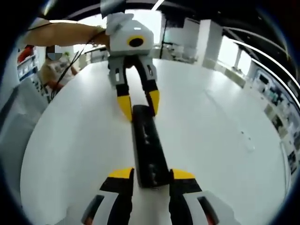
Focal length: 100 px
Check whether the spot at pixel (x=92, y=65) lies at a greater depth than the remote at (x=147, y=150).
yes
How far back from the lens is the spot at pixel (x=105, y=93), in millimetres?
258 millimetres
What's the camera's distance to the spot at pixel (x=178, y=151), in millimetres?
154 millimetres
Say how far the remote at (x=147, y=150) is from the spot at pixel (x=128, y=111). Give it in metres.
0.084 metres
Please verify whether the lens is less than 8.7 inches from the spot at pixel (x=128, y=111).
yes
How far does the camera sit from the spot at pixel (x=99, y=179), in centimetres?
11.0 centimetres
